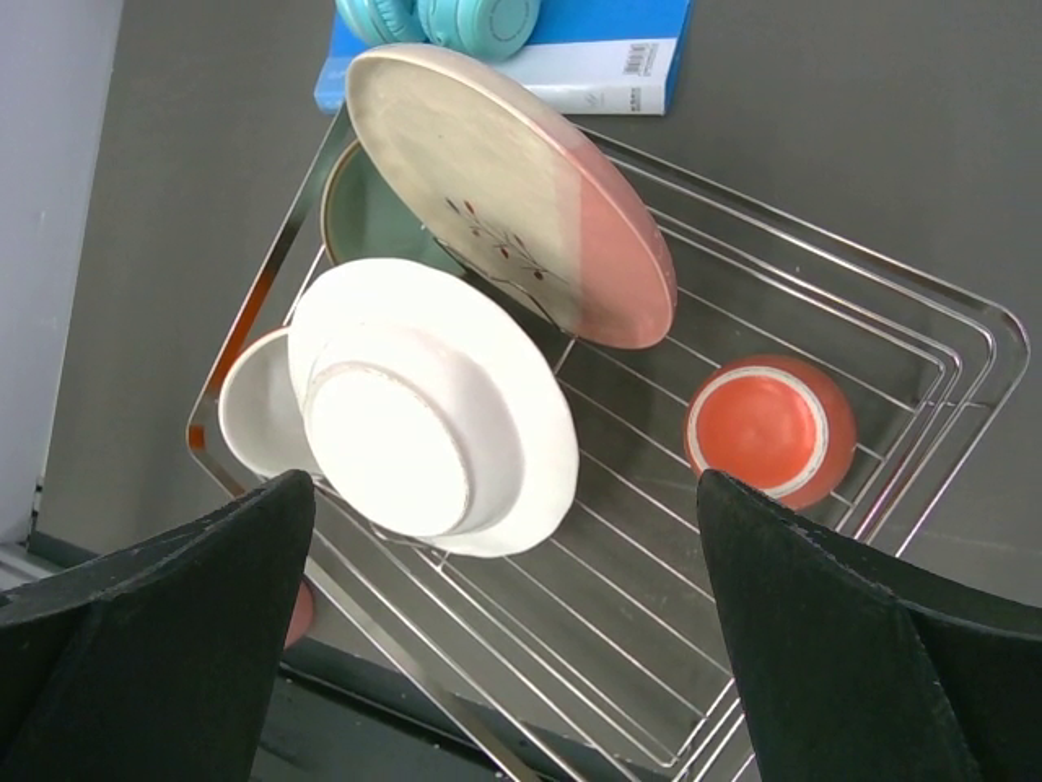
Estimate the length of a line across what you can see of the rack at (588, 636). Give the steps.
True span ≈ 41.9 cm
Edge pixels: (463, 729), (818, 228)
Span in pixels = sqrt((818 - 463)^2 + (729 - 228)^2) = 614 px
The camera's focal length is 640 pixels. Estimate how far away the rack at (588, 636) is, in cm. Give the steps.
Depth = focal length * true span / span in pixels = 640 * 41.9 / 614 = 43.7 cm
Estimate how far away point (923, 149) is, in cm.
36.6
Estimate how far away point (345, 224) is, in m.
0.39
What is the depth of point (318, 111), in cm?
57.4
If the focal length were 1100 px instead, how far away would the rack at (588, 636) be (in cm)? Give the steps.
Depth = focal length * true span / span in pixels = 1100 * 41.9 / 614 = 75.1 cm
